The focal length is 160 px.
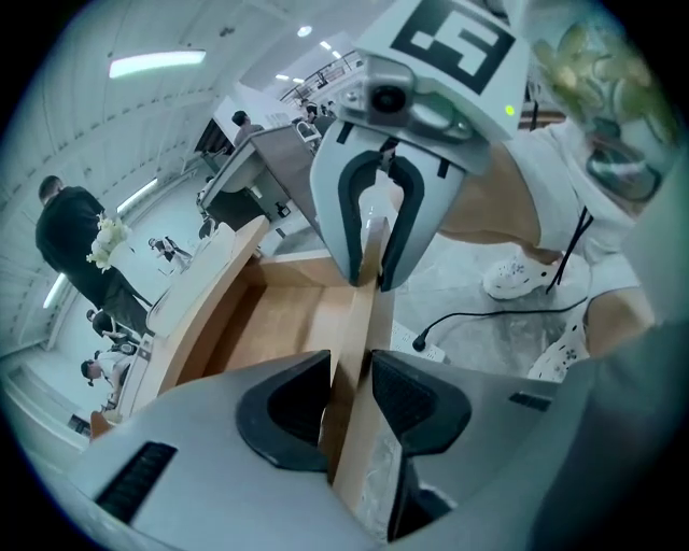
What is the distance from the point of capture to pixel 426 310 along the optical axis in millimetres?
482

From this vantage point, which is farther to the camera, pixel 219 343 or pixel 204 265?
pixel 219 343

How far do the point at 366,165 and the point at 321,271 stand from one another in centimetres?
16.1

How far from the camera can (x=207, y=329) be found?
229mm

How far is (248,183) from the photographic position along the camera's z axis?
910 mm

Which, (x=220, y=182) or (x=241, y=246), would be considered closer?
(x=241, y=246)

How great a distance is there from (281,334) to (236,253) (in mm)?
138

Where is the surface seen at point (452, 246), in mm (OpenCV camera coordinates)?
(423, -105, 586)

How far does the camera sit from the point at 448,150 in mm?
76

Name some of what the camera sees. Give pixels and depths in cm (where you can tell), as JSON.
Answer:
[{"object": "floor", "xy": [462, 282], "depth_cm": 48.0}, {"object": "black cable", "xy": [474, 314]}]

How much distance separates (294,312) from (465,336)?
0.450 meters

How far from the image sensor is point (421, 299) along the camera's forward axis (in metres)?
0.514

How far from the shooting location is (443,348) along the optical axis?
0.390m

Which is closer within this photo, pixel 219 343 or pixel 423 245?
pixel 423 245

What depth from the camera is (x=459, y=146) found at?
73 millimetres

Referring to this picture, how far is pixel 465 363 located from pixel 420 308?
8.38 inches

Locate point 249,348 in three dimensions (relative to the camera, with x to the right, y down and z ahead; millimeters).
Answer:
(-159, 121, 223)

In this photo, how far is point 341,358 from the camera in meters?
0.110
